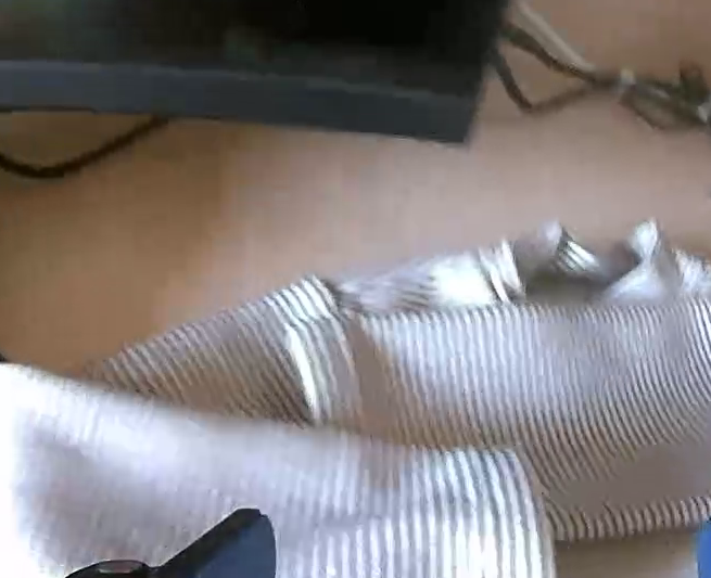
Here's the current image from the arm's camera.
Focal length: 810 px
Input: Say whether pixel (405, 77) sits closer to the lens than pixel (162, 328) does. Return a boolean.
Output: True
Input: As seen in the photo, which lies farther from the camera: pixel (521, 197) or pixel (441, 133)? Use a full sentence.
Output: Of pixel (521, 197) and pixel (441, 133), the one with the larger depth is pixel (521, 197).
Input: Can you tell me which is farther away, pixel (83, 363) or pixel (362, 238)? Tell me briefly.
Output: For pixel (83, 363) versus pixel (362, 238), the deeper object is pixel (362, 238).
Input: Give the depth of pixel (443, 107) relative to the camera. I need it in millimetres. Use a full sentence.
Output: In this image, the depth of pixel (443, 107) is roughly 258 millimetres.
